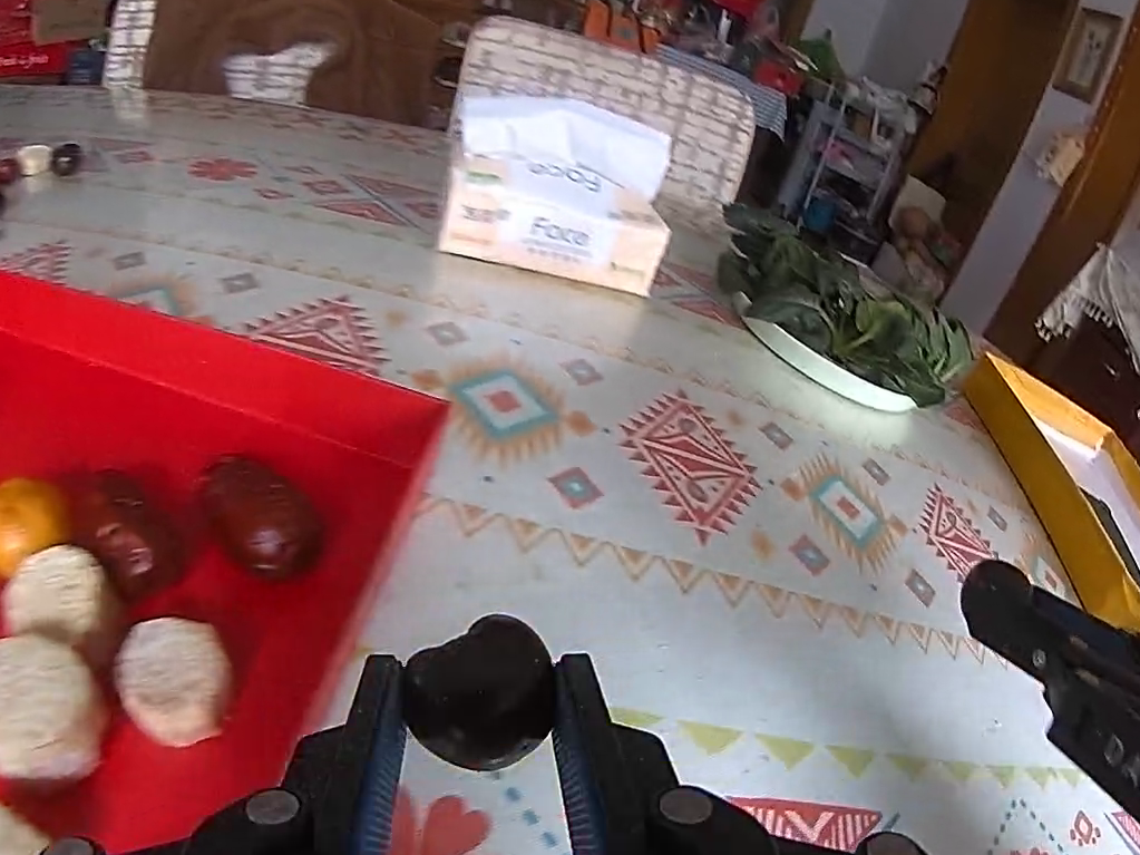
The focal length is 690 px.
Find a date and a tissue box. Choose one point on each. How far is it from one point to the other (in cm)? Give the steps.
Date: pixel (261, 516), depth: about 19.4 cm
Tissue box: pixel (534, 215), depth: about 38.0 cm
Difference in the image plane: about 19.7 cm
Depth difference = 38.0 - 19.4 = 18.6 cm
Distance = sqrt(difference in the image plane^2 + depth difference^2) = sqrt(19.7^2 + 18.6^2) = 27.1 cm
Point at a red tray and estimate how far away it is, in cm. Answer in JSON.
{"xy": [57, 386], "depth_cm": 24.4}
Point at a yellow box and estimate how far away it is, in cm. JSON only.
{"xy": [1011, 401], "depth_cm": 42.5}
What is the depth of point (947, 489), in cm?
36.3
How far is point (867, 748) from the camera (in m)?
0.213
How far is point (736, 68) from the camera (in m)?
2.308
